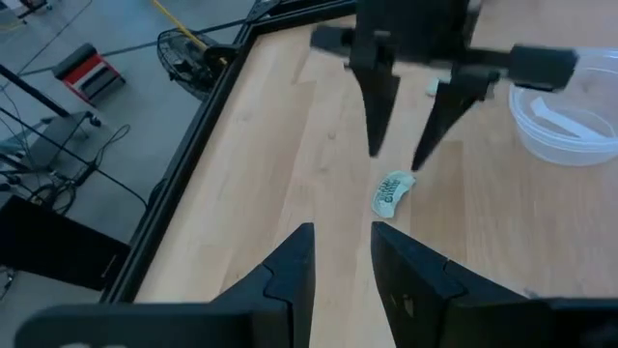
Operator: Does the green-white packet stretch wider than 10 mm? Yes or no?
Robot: Yes.
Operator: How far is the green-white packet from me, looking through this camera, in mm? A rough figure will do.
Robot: 317 mm.
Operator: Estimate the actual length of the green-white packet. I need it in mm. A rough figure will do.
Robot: 56 mm.
